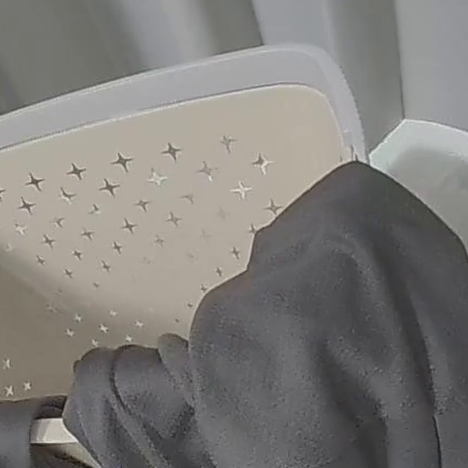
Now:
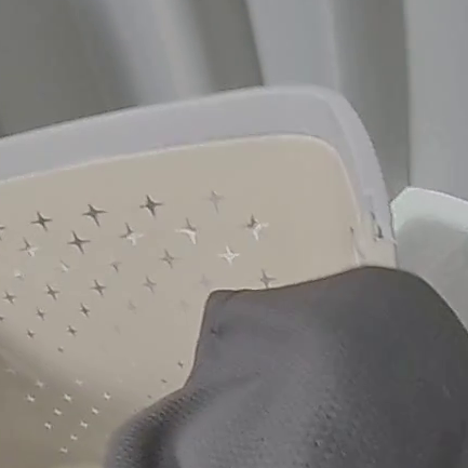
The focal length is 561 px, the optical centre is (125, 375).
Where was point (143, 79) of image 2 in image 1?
[147, 38]
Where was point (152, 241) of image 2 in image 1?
[174, 182]
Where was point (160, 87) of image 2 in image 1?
[164, 44]
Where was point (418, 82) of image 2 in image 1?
[405, 19]
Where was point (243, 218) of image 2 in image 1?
[251, 156]
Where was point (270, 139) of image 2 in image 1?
[270, 89]
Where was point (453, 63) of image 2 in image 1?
out of view
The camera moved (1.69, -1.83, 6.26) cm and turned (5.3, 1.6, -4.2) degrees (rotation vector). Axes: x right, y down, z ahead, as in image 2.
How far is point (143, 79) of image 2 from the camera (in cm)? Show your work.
Match in image 1: (147, 38)
Lens distortion: too large to triangulate
Depth by eye ~ 66.1 cm
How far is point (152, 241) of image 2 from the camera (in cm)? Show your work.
Match in image 1: (174, 182)
Lens distortion: too large to triangulate
Depth by eye ~ 35.8 cm
